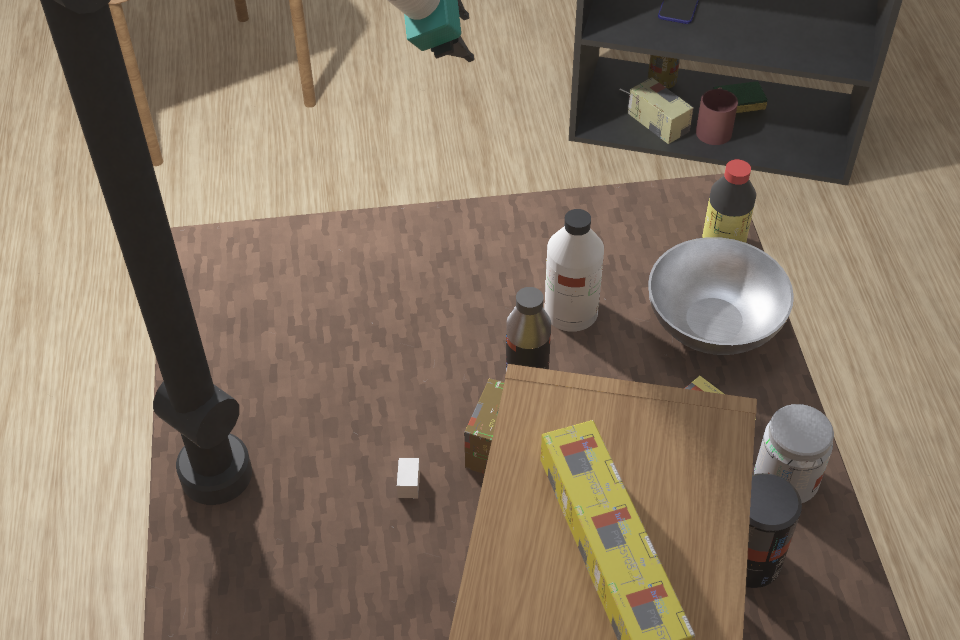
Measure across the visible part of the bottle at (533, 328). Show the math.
Real span ≈ 4.9 cm
Endpoints: (506, 328), (550, 328)
Span in the image = 550 - 506 = 44 px
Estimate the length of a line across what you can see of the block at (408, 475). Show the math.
Real span ≈ 4.2 cm
Endpoints: (408, 458), (408, 497)
Span in the image = 497 - 458 = 39 px
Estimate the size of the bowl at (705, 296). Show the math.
Real span ≈ 17.0 cm
Endpoints: (649, 296), (793, 296)
Span in the image = 793 - 649 = 144 px
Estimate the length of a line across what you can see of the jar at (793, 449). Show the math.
Real span ≈ 6.9 cm
Endpoints: (763, 438), (827, 461)
Span in the image = √((827 - 763)² + (461 - 438)²) = 68 px
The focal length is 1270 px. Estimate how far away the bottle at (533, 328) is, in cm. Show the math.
Depth = focal length · real span / span in the image = 1270 · 4.9 / 44 = 141.4 cm
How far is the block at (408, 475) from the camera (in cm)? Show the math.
Depth = focal length · real span / span in the image = 1270 · 4.2 / 39 = 136.8 cm
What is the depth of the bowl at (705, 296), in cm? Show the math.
Depth = focal length · real span / span in the image = 1270 · 17.0 / 144 = 149.9 cm
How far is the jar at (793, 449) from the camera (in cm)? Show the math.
Depth = focal length · real span / span in the image = 1270 · 6.9 / 68 = 128.9 cm
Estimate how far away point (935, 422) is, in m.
2.37
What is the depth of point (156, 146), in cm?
280.2
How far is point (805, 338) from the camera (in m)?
2.51
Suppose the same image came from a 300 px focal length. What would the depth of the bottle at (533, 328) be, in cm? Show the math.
Depth = focal length · real span / span in the image = 300 · 4.9 / 44 = 33.4 cm
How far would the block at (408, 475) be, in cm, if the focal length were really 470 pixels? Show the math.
Depth = focal length · real span / span in the image = 470 · 4.2 / 39 = 50.6 cm
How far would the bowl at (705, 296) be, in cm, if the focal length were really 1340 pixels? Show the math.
Depth = focal length · real span / span in the image = 1340 · 17.0 / 144 = 158.2 cm
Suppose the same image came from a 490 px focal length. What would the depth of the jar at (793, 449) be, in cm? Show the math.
Depth = focal length · real span / span in the image = 490 · 6.9 / 68 = 49.7 cm
